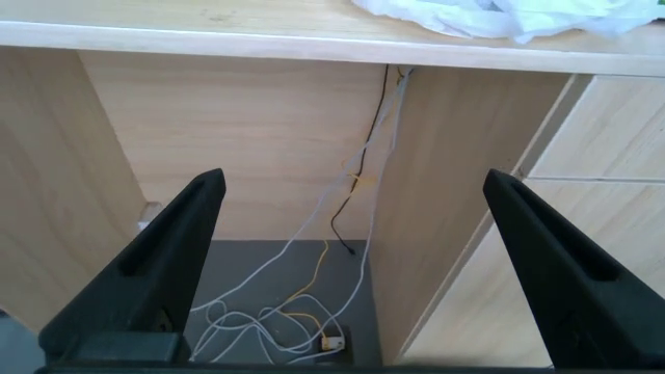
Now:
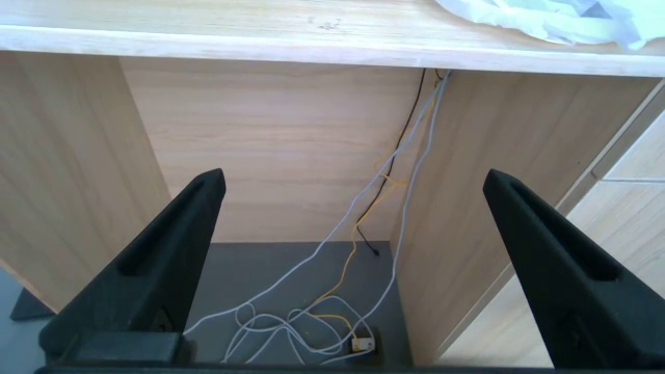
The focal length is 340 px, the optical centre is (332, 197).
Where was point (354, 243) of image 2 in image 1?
[326, 242]
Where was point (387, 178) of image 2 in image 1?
[356, 176]
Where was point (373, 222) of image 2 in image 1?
[346, 221]
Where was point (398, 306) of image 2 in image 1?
[371, 306]
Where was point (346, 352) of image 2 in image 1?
[315, 351]
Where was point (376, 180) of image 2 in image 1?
[344, 178]
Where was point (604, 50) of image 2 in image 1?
[499, 44]
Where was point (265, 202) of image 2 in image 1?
[237, 199]
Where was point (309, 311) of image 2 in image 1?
[280, 309]
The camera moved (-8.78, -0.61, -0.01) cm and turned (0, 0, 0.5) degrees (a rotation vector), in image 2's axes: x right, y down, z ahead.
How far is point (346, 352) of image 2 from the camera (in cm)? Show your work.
In image 1: (315, 351)
Lens distortion: small
With the camera's turn undone = (315, 351) rotated by (0, 0, -0.5) degrees = (316, 351)
Parallax in x = 316 - 346 = -30 px
Pixels from centre = 316 - 332 = -16 px
Depth = (focal length · move right - pixels from centre · move ahead) / parallax = (340 · (-8.78) - (-16) · (-0.01)) / (-30) = (-2985.2 - 0.16) / (-30) = -2985.36 / (-30) = 99.5 cm
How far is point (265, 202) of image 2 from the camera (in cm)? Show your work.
In image 1: (237, 199)
Lens distortion: small
With the camera's turn undone = (237, 199) rotated by (0, 0, -0.5) degrees = (237, 200)
Parallax in x = 237 - 265 = -28 px
Pixels from centre = 237 - 332 = -95 px
Depth = (focal length · move right - pixels from centre · move ahead) / parallax = (340 · (-8.78) - (-95) · (-0.01)) / (-28) = (-2985.2 - 0.95) / (-28) = -2986.15 / (-28) = 106.6 cm
